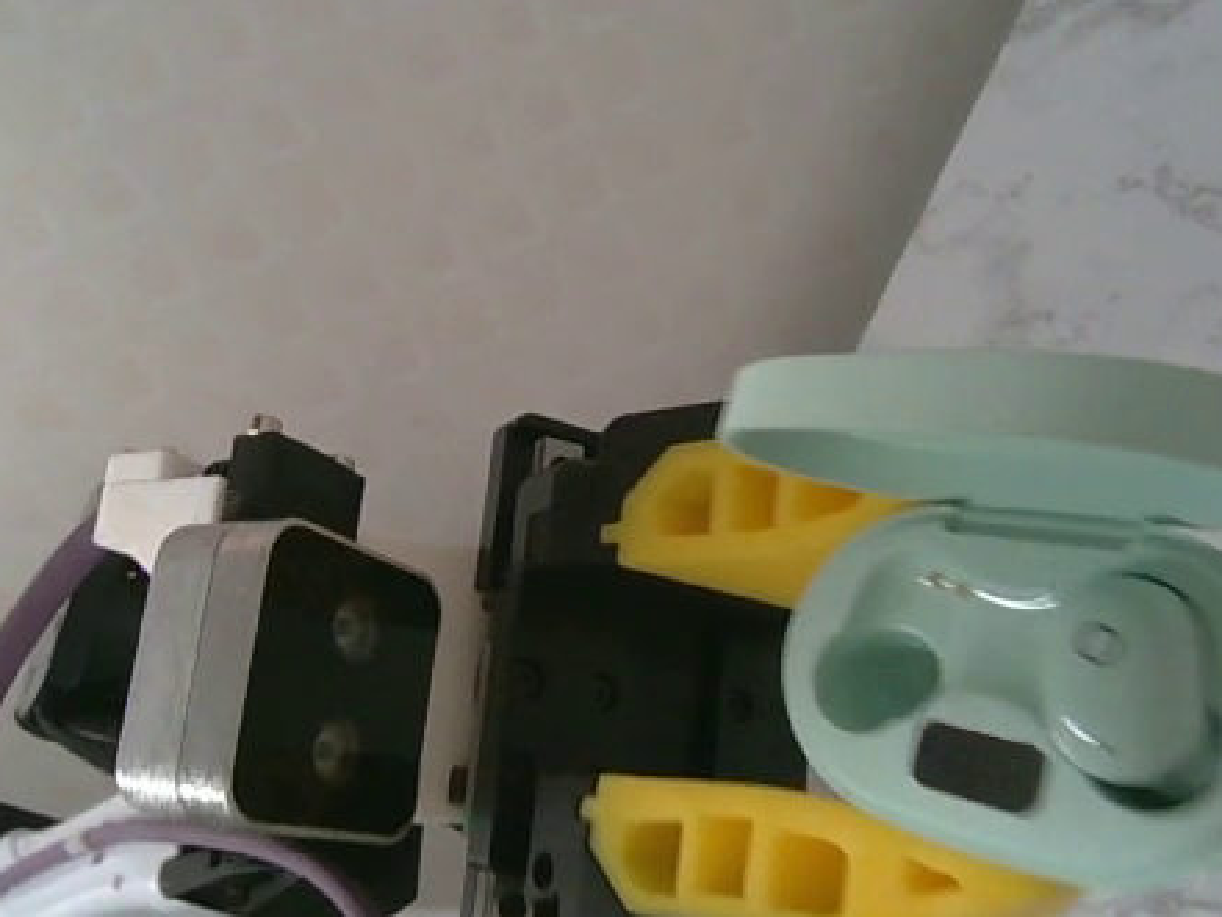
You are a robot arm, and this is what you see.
Q1. Length of the earbud (longest side)?
A1. 2.2 centimetres

Q2. Kindly provide the distance between the earbud @ [1129, 724] and the pale mint case @ [1068, 469].
A2. 2.8 centimetres

